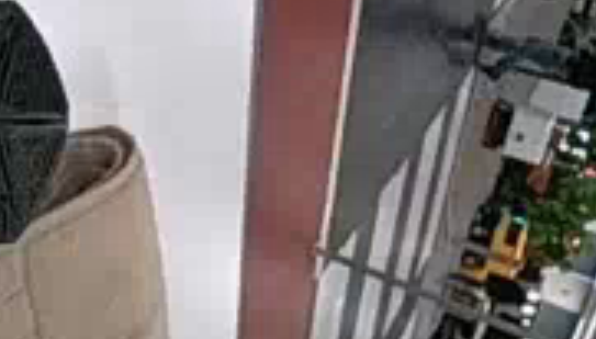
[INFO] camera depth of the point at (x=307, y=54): 9.4 ft
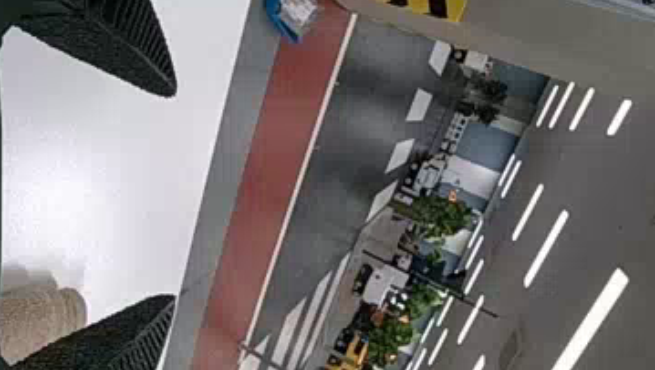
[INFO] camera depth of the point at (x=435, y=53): 20.9 ft
